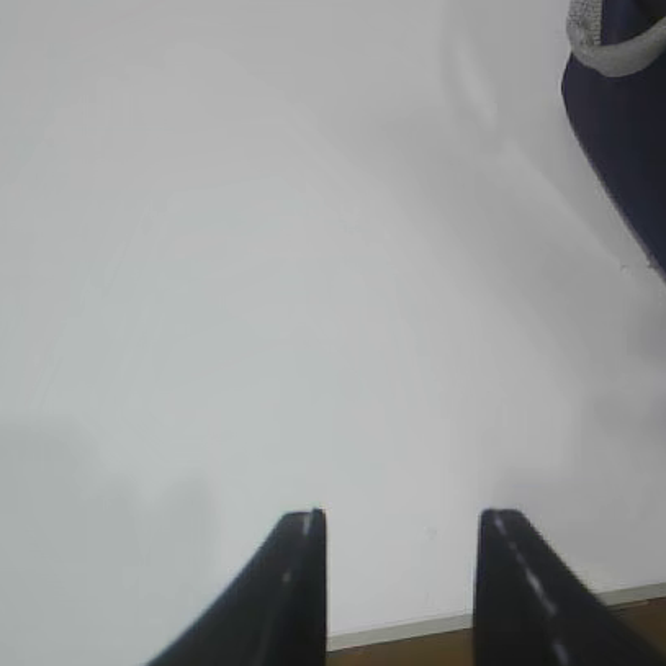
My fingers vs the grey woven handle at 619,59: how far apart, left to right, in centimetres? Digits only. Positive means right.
10.2
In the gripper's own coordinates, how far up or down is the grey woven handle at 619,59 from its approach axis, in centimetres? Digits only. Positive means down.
-6.6
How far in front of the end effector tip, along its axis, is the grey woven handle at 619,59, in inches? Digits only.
11.4
